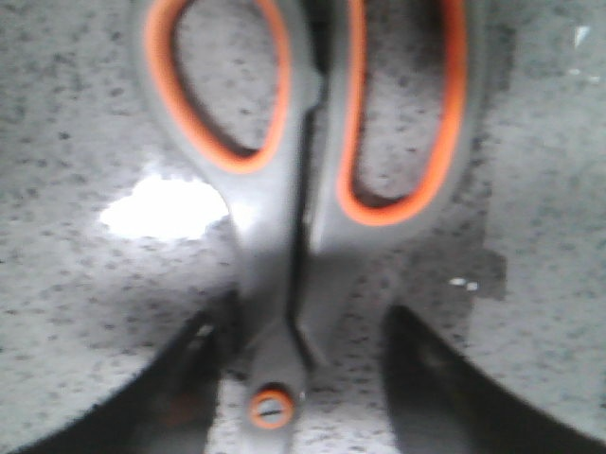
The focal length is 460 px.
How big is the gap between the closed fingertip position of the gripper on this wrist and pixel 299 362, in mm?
7

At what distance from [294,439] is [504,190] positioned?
0.294 ft

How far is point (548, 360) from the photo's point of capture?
12.9 centimetres

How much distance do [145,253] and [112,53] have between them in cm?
5.1

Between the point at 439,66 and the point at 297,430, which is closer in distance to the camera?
the point at 439,66

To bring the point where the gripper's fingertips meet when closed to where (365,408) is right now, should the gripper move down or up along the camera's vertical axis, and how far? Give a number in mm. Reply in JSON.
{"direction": "down", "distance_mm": 22}

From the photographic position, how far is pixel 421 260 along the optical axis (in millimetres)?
123

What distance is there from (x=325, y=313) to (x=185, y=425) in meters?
0.04

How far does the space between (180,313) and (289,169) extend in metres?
0.05

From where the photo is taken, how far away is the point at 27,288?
4.93 inches

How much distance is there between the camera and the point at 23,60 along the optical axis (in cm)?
11.3

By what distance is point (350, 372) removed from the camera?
0.13 meters

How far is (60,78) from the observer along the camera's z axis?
11.4 cm

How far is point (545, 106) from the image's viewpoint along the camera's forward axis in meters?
0.12

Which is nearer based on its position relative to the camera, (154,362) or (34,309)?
(154,362)

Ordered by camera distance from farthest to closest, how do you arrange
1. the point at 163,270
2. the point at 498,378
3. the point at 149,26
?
1. the point at 163,270
2. the point at 149,26
3. the point at 498,378

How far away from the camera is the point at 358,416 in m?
0.13

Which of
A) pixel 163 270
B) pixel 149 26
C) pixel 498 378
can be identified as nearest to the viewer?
pixel 498 378

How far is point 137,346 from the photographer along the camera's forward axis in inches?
5.06

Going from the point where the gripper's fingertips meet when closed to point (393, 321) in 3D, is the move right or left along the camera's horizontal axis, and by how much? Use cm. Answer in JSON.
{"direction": "right", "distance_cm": 2.3}

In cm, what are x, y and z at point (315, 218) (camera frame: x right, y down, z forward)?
(0.2, 0.0, 11.0)

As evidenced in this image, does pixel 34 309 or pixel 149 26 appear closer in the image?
pixel 149 26

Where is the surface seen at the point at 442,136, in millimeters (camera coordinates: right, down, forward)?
(31, -19, 107)

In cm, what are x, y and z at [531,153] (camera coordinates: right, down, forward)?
(5.6, -1.6, 11.7)

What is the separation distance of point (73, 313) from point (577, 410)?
14.2 cm

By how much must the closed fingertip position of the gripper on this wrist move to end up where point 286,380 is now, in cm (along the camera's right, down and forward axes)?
(-0.6, 1.1, 0.4)
